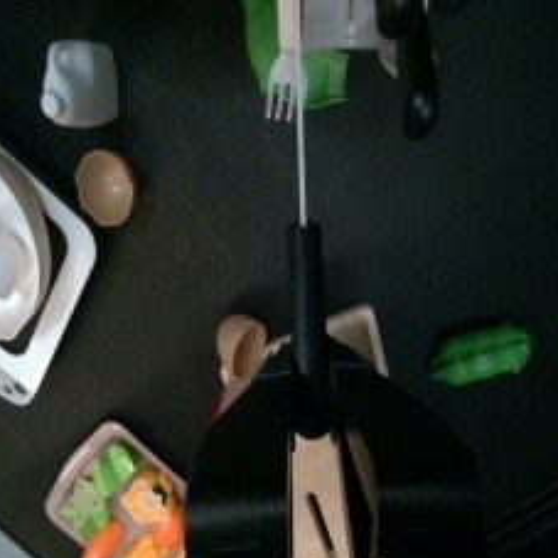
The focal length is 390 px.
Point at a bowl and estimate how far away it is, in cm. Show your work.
Location: (104, 183)
Endpoints: (77, 188), (133, 188)
Apparent size = 133 - 77 = 56 px
Actual size ≈ 4.2 cm
Depth = focal length × actual size / apparent size = 390 × 4.2 / 56 = 29.2 cm
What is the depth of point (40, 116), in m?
0.30
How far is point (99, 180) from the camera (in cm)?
29.1
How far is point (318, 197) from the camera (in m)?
0.32
